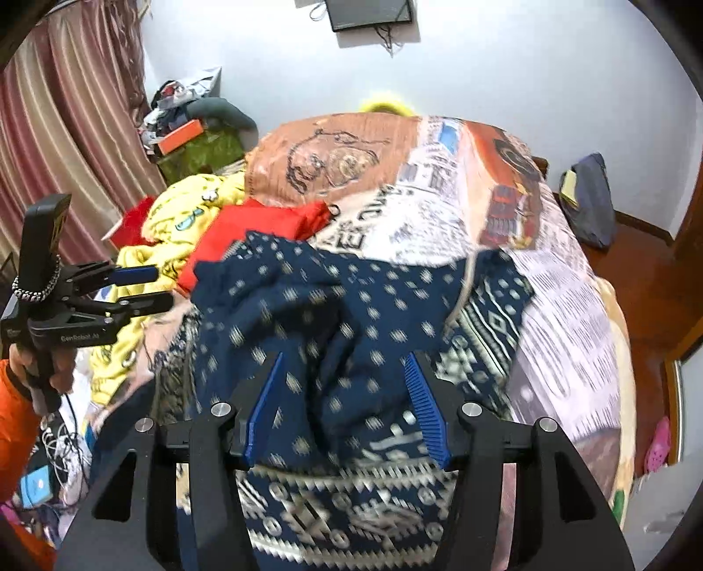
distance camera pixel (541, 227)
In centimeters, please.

38.3

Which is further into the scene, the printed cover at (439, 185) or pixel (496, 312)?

printed cover at (439, 185)

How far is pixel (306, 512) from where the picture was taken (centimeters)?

13.1

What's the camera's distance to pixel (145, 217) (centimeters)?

60.6

